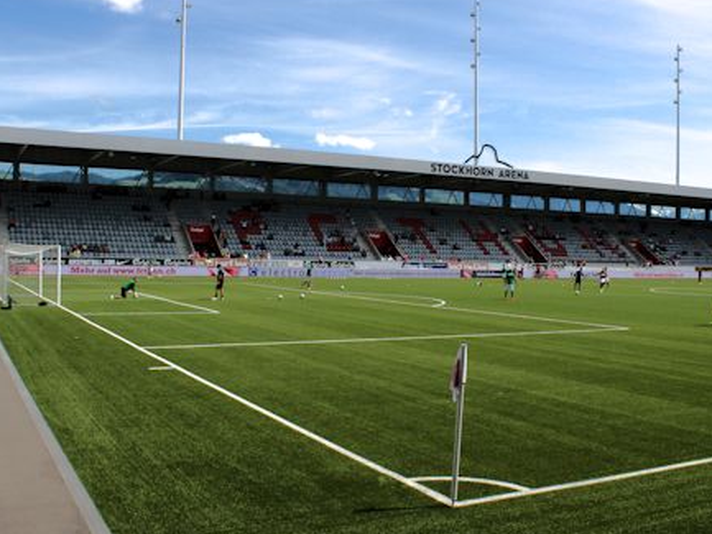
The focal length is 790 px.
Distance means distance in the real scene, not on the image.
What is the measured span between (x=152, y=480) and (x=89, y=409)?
12.5 feet

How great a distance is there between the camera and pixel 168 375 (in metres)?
14.6

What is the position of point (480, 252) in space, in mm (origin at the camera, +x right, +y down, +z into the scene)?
(12392, -1467, 77688)

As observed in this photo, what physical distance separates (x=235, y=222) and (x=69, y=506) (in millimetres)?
66074

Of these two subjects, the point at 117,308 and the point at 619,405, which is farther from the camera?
the point at 117,308

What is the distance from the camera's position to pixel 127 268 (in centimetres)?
5889

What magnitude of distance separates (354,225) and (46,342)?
5781cm

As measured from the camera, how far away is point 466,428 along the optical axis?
10524 mm

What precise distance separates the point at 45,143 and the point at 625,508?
187ft

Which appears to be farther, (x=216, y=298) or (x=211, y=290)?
(x=211, y=290)

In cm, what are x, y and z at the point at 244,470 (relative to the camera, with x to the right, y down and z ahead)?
(-118, 216, 847)

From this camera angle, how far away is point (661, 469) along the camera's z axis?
28.2 feet

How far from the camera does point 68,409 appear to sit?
11.5 m

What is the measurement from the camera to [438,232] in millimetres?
79384

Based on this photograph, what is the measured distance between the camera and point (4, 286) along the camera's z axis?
101 ft

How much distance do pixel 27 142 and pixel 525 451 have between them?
5448 cm

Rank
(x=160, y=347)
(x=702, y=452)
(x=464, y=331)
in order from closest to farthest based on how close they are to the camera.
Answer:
(x=702, y=452) → (x=160, y=347) → (x=464, y=331)

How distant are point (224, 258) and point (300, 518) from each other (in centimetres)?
5830

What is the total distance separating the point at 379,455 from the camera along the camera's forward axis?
912cm

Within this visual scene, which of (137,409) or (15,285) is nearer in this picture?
(137,409)

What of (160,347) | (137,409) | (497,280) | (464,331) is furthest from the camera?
(497,280)

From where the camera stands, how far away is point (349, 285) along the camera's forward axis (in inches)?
2002

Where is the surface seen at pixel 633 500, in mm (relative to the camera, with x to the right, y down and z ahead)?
(2668, 2242, 7477)
